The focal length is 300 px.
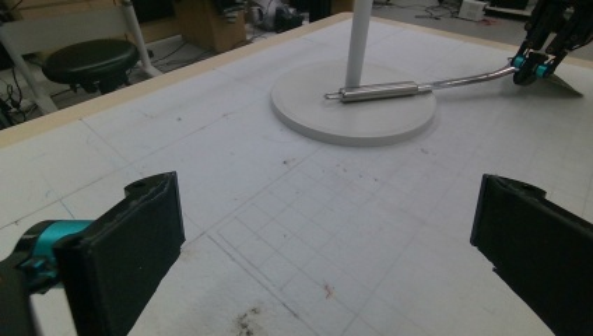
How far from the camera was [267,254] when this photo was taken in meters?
0.227

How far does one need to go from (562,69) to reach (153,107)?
627mm

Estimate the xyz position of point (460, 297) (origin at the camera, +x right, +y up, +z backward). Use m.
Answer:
(0.110, -0.087, -0.202)

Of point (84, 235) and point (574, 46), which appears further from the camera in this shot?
point (574, 46)

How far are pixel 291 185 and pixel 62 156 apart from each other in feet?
0.815

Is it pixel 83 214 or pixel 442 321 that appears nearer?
pixel 442 321

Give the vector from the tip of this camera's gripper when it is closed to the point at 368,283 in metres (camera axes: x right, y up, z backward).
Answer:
(0.040, -0.073, -0.096)

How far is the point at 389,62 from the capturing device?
50.6 centimetres

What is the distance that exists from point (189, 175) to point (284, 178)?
9.2cm

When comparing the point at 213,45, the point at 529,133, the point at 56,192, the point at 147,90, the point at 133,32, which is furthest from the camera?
the point at 213,45

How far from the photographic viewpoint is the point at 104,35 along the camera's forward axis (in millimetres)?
1702

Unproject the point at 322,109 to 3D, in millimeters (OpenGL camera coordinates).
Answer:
(31, 69, -364)

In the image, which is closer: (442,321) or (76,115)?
(442,321)

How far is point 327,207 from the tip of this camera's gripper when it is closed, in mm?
152

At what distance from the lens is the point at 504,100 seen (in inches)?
16.07

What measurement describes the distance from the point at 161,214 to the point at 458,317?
197 millimetres

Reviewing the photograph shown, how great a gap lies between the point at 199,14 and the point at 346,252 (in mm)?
2263

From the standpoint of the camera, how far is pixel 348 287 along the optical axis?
0.681 ft

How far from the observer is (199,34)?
2190 millimetres

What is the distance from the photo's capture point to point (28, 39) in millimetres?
1537

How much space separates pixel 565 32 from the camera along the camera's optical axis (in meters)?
0.359

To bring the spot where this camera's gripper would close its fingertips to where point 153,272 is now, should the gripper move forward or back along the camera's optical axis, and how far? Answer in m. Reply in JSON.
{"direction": "back", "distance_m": 0.040}

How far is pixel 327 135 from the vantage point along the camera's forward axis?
328 mm

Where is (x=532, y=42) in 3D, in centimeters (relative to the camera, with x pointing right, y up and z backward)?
(29.5, 15.7, -37.8)

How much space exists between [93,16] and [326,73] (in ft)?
5.859

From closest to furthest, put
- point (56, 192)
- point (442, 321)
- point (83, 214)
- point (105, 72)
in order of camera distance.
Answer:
1. point (442, 321)
2. point (83, 214)
3. point (56, 192)
4. point (105, 72)

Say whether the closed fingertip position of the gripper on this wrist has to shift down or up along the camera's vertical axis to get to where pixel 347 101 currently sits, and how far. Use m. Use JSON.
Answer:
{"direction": "up", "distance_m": 0.090}
